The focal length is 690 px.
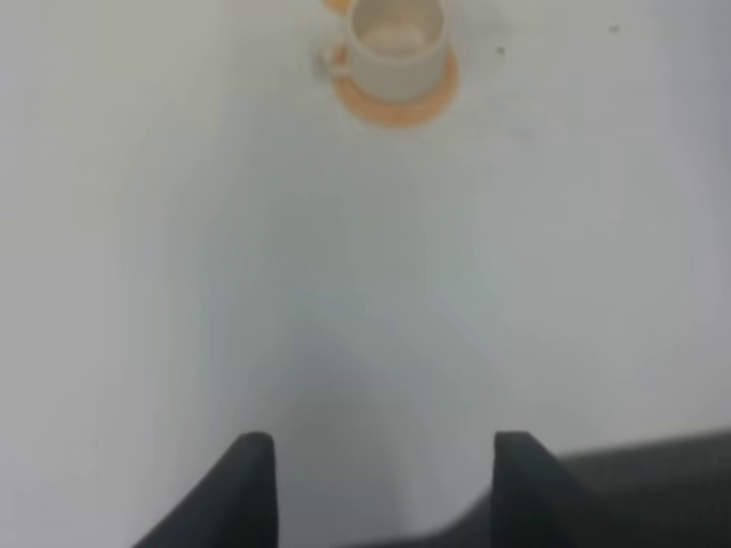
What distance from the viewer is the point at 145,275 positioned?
0.294 meters

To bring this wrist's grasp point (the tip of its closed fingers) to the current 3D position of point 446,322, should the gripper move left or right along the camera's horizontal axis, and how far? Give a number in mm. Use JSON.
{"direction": "right", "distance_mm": 27}

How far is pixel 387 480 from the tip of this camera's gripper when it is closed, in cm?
14.5

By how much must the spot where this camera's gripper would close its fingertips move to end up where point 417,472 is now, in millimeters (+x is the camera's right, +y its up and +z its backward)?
(14, -43, -138)

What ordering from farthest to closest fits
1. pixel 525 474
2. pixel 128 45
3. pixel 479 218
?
pixel 128 45 > pixel 479 218 > pixel 525 474

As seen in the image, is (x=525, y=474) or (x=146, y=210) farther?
(x=146, y=210)

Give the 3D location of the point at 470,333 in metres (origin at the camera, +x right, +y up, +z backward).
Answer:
(0.040, -0.023, -0.282)

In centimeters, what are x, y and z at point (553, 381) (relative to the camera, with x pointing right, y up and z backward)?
(7.2, -4.1, -27.4)

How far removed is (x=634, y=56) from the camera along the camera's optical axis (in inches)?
13.11

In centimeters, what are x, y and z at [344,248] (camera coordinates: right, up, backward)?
(-1.2, 1.3, -29.7)

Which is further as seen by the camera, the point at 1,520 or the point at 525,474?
the point at 1,520

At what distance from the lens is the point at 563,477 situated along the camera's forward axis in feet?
0.330

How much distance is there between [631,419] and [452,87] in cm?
16.7

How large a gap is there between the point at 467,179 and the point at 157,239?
0.138m

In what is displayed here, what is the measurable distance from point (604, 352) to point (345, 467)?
4.43 inches

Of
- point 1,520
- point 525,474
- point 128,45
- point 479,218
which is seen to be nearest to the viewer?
point 525,474

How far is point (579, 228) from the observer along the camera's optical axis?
30.0 cm

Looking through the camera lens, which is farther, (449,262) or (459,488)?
(449,262)

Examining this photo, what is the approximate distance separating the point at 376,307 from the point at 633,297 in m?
0.106

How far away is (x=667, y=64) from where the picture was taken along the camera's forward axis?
33.1 cm

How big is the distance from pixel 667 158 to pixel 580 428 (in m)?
0.131

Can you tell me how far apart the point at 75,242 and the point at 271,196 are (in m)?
0.085

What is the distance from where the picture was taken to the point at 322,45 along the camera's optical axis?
342mm

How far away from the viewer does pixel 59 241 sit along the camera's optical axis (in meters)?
0.300

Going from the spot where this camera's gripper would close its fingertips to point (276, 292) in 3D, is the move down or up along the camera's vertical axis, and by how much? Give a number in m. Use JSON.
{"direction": "up", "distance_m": 0.024}

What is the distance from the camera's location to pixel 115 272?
0.966 feet

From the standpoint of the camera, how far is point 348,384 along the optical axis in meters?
0.275
